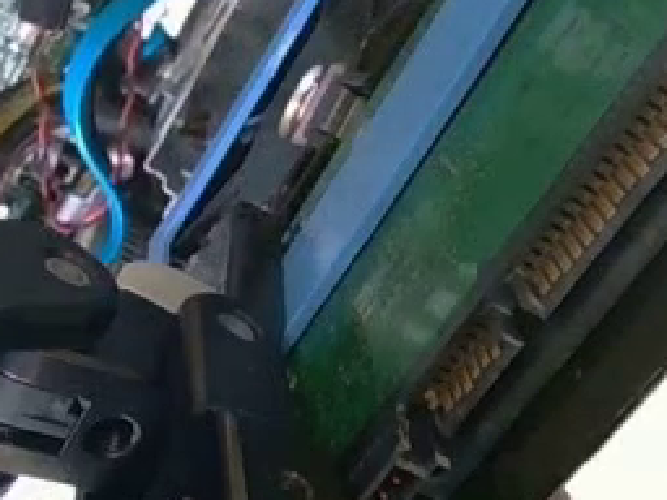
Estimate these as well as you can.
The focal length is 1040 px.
Quick one: depth of the disk seen at <498, 220>? A rough figure will do. Write numbers in words.
One hundred six millimetres.
Camera distance of the spot at pixel <577, 417>? A rough figure will do. Write numbers in words.
One hundred three millimetres.
If I'm looking through this camera, how far away is the spot at pixel <69, 27>? A rough figure will do. Write numbers in words.
Three hundred fifty-two millimetres.
